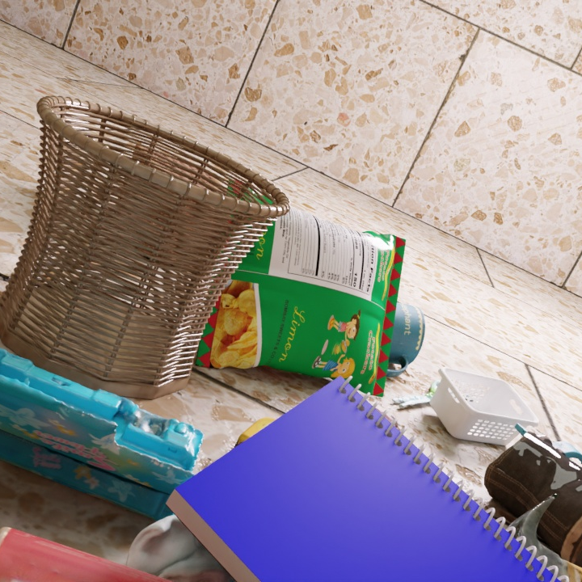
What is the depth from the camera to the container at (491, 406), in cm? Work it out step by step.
Opposite edges: (431, 399), (538, 423)
Physical span parallel to the image plane ≈ 13.5 cm
Span in the image = √((538 - 431)² + (423 - 399)²) = 110 px
Focal length ≈ 740 px
Distance = focal length × physical span / span in the image = 740 × 13.5 / 110 = 90.8 cm
